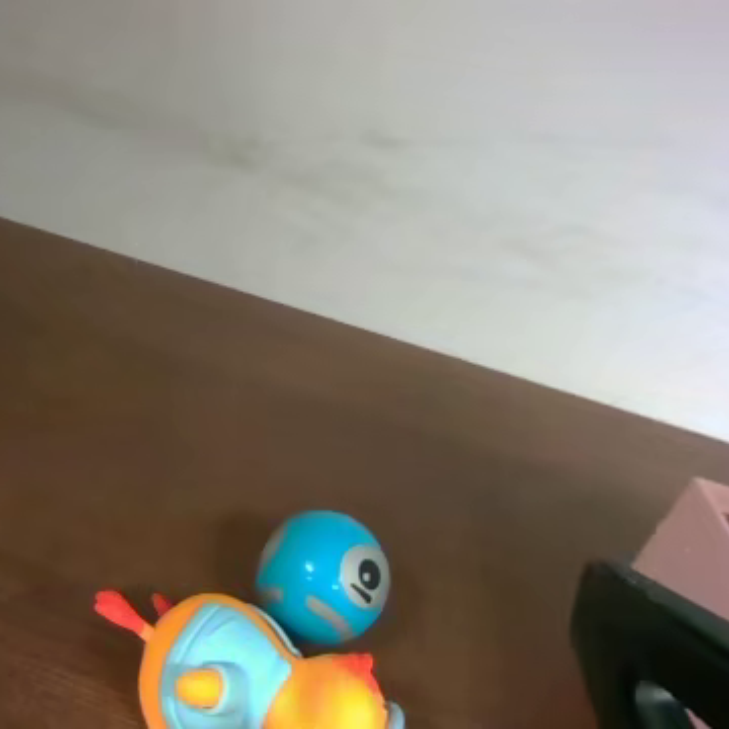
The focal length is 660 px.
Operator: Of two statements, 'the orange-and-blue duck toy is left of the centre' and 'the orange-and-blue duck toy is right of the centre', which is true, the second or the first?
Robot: the first
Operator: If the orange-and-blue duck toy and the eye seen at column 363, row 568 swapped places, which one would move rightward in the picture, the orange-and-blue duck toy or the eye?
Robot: the orange-and-blue duck toy
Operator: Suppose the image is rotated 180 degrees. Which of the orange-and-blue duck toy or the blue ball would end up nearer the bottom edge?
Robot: the blue ball
